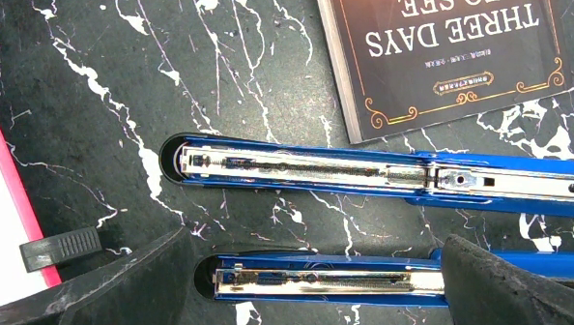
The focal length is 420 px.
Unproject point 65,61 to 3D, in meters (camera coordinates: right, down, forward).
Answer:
(-0.118, -0.054, 0.237)

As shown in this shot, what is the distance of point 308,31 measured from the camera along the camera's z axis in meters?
0.245

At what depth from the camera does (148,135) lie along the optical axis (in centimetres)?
23.9

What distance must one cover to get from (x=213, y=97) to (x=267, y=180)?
0.059 metres

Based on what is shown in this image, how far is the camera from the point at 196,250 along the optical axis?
0.240 meters

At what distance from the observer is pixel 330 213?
244 millimetres

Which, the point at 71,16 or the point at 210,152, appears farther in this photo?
the point at 71,16

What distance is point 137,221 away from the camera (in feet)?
0.780

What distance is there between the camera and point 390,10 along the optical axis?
9.19 inches

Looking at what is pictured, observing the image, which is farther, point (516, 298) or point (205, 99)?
point (205, 99)

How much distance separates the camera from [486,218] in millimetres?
250

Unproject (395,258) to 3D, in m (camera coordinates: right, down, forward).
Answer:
(0.062, 0.055, 0.232)

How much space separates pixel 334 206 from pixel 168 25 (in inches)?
5.40

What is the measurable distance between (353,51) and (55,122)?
0.165 meters

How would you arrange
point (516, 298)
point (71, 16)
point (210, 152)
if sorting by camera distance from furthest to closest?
point (71, 16) > point (210, 152) > point (516, 298)

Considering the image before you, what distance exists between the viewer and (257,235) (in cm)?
24.2

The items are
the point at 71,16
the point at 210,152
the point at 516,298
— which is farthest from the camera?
the point at 71,16

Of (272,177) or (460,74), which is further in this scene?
(460,74)

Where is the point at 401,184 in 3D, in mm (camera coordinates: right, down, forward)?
(62, 12, 223)

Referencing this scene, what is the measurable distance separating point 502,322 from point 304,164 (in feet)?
0.448

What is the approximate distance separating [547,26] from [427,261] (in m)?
0.159

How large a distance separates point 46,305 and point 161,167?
0.158 metres

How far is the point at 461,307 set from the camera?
0.399 feet
